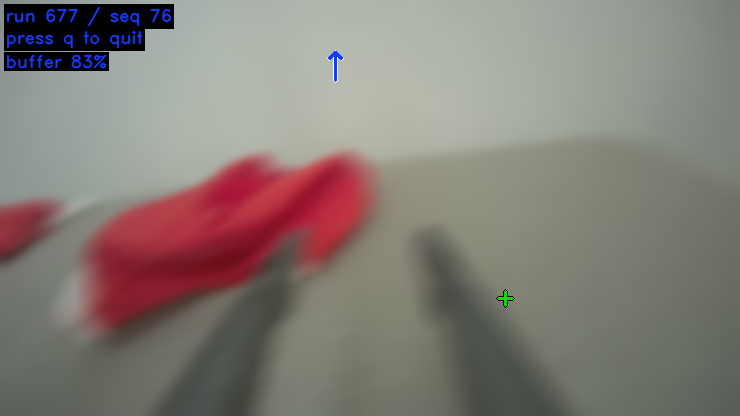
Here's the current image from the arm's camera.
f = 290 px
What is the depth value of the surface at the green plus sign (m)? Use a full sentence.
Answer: Looking through the camera, the surface at the green plus sign is about 0.193 meters away.
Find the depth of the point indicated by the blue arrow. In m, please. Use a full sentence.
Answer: The camera is separated from the point indicated by the blue arrow by 0.514 meters.
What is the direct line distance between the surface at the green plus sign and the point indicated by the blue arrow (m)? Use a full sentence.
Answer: The direct distance between the surface at the green plus sign and the point indicated by the blue arrow works out to 0.517 meters.
